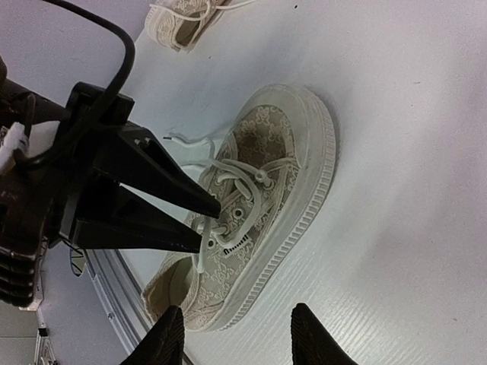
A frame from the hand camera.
Which way and how far, on each of its three axes, should the hand travel to reach the shoe @ (293, 144), in meters? Number only. Positive means right and down and forward.
=> [0.039, -0.028, 0.121]
